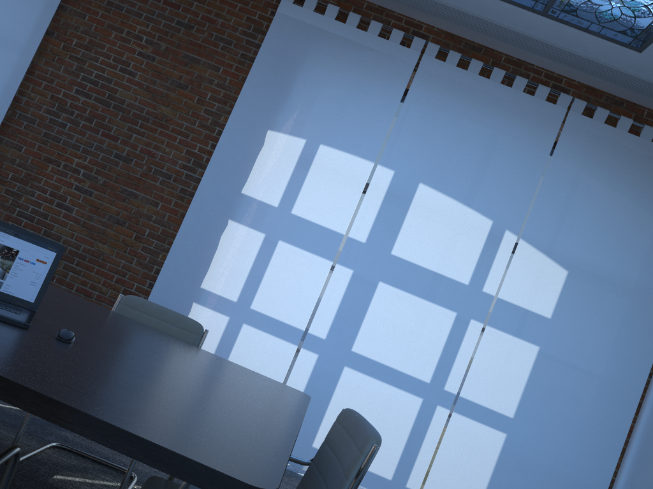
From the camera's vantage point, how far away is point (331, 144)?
15.9 ft

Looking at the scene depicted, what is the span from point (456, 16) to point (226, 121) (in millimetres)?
2151

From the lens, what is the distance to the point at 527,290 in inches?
184

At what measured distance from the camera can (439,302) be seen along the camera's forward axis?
4.68m

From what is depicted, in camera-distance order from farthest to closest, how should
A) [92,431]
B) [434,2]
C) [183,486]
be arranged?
[434,2], [183,486], [92,431]

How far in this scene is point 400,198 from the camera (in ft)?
15.7

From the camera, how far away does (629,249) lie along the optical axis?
4.69 meters

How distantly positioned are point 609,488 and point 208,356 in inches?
141

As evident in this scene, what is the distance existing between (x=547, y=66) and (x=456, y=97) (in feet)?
2.84

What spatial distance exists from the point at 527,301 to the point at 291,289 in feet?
6.41

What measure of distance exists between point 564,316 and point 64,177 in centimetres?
442

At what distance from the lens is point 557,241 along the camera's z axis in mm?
4713

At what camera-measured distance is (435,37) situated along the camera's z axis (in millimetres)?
5028

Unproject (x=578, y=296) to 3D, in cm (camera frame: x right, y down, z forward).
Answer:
(208, 24, 466)

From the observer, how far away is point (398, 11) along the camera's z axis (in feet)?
16.5

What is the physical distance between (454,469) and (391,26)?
3.84 meters

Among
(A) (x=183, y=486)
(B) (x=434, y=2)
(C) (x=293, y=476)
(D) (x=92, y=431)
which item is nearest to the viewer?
(D) (x=92, y=431)

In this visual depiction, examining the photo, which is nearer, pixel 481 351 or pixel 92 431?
pixel 92 431

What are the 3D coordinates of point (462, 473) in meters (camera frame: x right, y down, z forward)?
(1.09, 1.66, 4.53)

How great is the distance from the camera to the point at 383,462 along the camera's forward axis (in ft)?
14.9

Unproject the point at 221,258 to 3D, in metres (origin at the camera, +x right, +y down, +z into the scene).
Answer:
(-0.88, -0.07, 4.75)

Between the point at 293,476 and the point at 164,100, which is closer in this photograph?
the point at 293,476

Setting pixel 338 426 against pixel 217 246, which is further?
pixel 217 246
